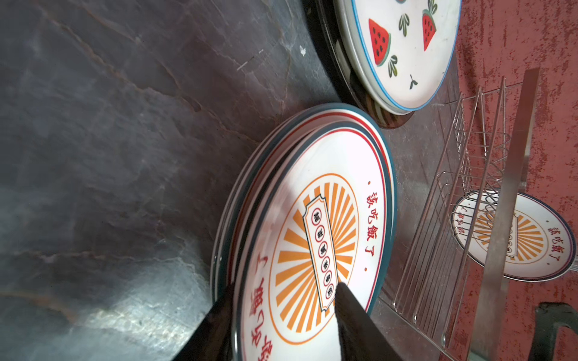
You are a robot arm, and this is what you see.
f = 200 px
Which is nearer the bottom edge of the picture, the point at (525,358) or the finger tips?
the point at (525,358)
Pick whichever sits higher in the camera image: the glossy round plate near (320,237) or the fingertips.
the glossy round plate near (320,237)
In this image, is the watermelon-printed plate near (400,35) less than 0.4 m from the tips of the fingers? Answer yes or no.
yes
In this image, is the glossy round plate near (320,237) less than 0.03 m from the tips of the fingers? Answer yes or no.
no
